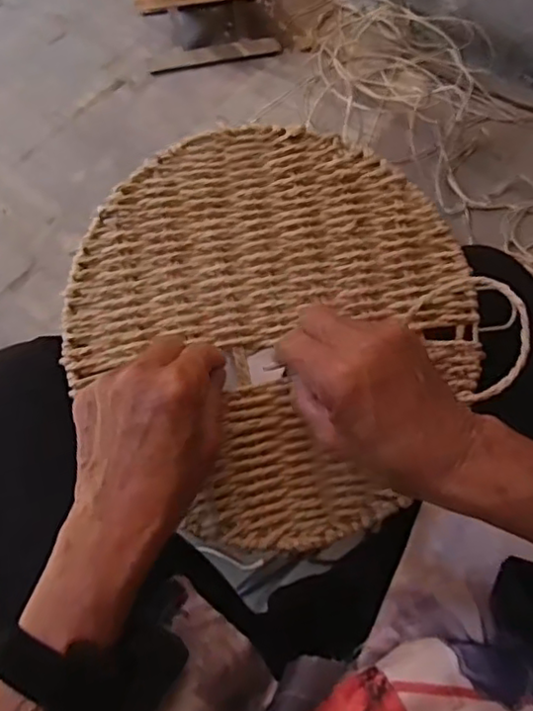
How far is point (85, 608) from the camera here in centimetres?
31.8

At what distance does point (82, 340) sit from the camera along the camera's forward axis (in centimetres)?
41.9

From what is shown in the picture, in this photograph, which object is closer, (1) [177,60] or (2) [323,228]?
(2) [323,228]

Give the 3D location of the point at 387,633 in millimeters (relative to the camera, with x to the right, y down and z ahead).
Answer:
(67, 155, 402)

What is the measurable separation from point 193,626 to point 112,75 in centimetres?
117.4

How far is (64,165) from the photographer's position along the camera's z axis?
1138 mm

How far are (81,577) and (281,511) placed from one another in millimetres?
149

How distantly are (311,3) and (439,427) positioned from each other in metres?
1.247

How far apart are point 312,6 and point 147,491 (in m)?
1.278

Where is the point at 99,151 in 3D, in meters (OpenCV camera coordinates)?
(-0.334, -0.406, 1.170)

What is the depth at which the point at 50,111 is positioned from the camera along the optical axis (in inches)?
46.62

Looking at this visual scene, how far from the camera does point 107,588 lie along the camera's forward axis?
32.3 centimetres

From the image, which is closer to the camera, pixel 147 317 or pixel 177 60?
pixel 147 317

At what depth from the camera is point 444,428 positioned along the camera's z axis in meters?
0.350

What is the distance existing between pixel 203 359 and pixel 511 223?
36.46 inches

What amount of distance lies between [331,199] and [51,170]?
871 millimetres

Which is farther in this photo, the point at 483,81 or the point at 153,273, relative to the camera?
the point at 483,81

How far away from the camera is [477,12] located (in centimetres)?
115.6

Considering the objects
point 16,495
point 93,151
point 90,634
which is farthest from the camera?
point 93,151

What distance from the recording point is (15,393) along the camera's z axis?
413mm

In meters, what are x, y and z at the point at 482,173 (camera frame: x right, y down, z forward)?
(0.414, -0.355, 1.192)

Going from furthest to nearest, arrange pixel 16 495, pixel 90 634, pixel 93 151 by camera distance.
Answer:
pixel 93 151
pixel 16 495
pixel 90 634

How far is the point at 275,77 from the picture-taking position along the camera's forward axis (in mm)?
1248
